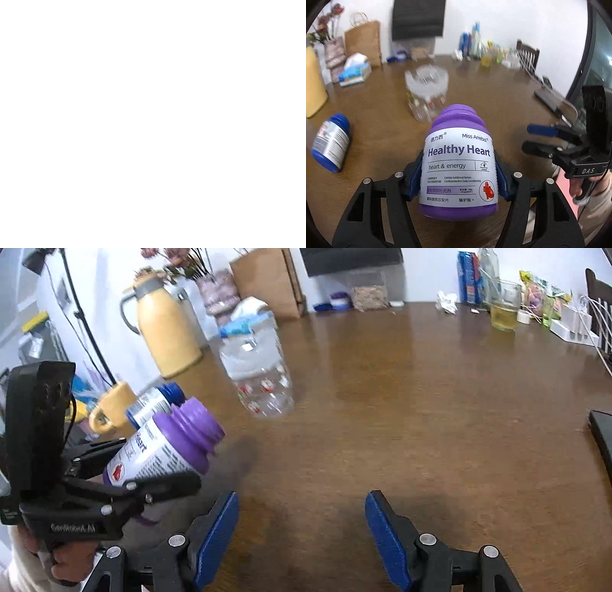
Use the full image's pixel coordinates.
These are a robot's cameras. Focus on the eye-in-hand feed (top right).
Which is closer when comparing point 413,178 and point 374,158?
point 413,178

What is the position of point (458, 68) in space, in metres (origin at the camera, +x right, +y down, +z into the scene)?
(0.001, -0.234, 0.482)

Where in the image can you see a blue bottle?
(331, 141)

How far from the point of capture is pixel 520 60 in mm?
770

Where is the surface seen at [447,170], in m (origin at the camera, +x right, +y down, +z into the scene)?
(-0.007, 0.030, 0.068)

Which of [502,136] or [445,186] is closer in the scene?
[445,186]

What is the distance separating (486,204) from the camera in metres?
0.06

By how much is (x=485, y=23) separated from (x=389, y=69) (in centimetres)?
71.2

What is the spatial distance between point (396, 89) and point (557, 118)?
53.7 centimetres

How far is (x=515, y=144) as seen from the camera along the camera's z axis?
8.21 inches

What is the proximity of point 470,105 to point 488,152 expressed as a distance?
0.20 meters

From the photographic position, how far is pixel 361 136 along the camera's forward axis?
17.1 centimetres

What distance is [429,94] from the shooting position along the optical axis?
17.3 centimetres

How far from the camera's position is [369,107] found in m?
0.23

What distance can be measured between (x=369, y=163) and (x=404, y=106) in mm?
151

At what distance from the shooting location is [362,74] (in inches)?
12.24

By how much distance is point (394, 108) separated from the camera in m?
0.24

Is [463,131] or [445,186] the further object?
[463,131]
